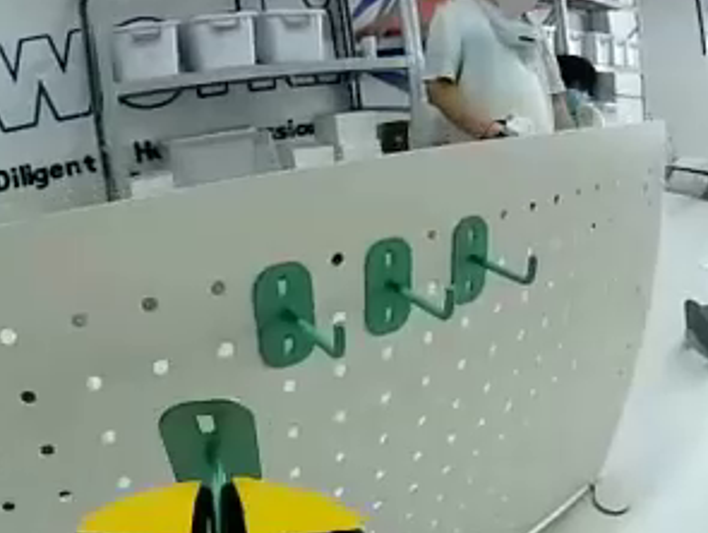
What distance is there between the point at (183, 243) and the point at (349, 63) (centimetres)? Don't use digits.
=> two hundred twenty-four centimetres
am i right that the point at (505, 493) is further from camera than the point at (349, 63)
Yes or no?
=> no
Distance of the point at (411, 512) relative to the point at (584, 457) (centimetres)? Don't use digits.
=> twenty-four centimetres
